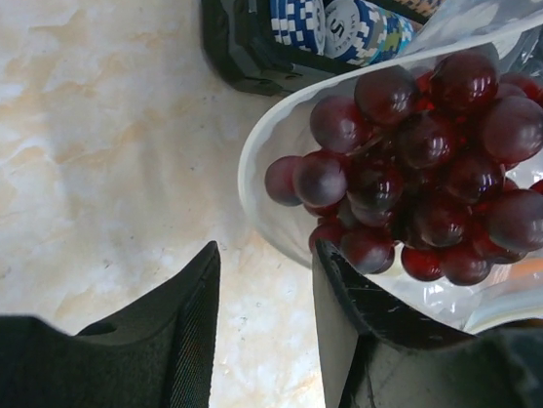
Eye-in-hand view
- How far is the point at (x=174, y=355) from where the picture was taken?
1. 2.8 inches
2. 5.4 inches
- 1.
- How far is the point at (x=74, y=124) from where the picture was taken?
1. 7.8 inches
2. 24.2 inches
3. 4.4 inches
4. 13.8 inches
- 1.
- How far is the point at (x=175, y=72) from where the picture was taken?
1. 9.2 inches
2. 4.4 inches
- 1.
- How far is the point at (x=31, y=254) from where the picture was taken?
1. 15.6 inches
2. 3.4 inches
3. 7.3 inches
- 3.
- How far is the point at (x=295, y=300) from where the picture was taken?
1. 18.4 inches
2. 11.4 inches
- 2.
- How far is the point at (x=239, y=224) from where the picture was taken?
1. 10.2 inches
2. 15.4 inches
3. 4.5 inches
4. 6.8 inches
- 1.
